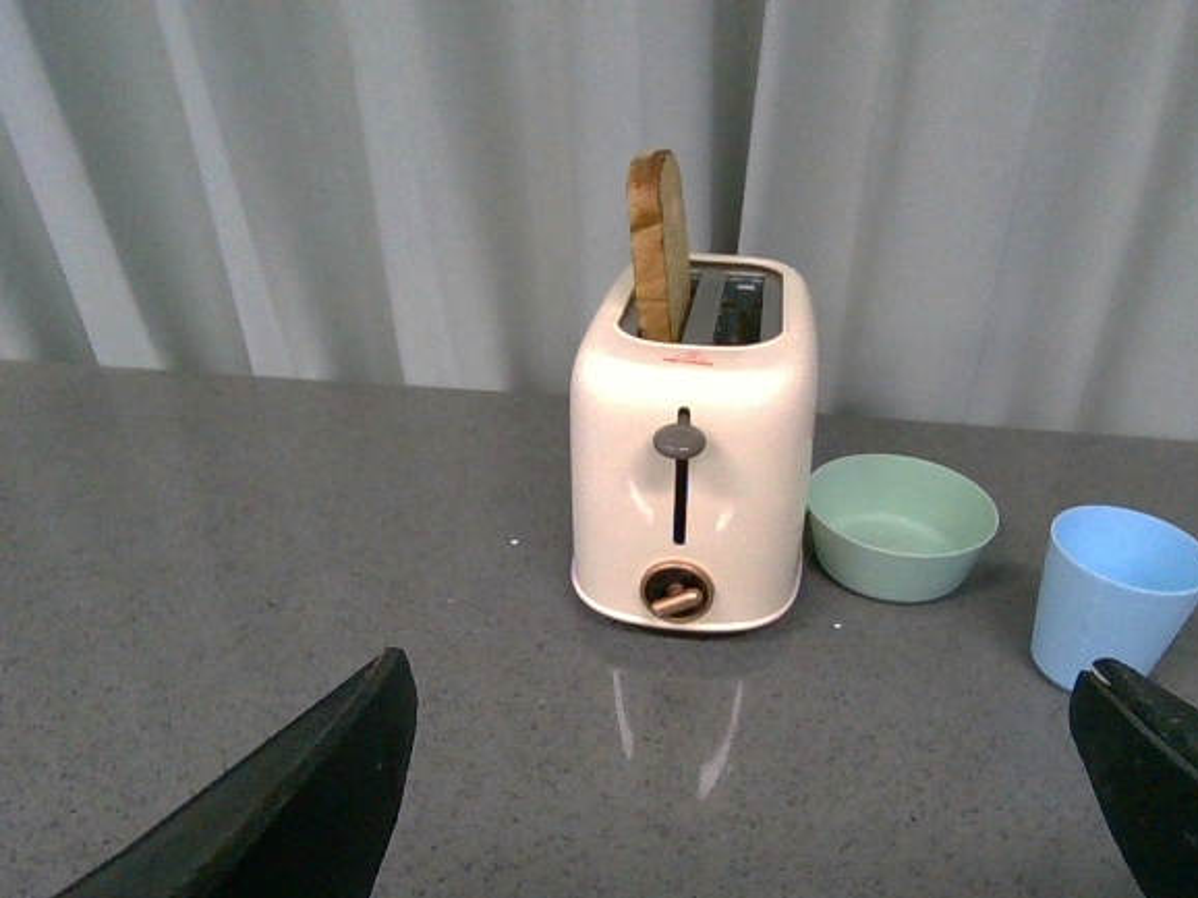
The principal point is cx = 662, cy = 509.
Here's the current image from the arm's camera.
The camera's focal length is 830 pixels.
The camera defines the axes x right, y down, z forward. What's the position of the bread slice relative to it in mm?
(-1, -129, 413)
Please provide the camera-relative position of the cream toaster as an (x, y, z) triple in mm, using the convention x right, y down, z forward.
(14, -36, 373)
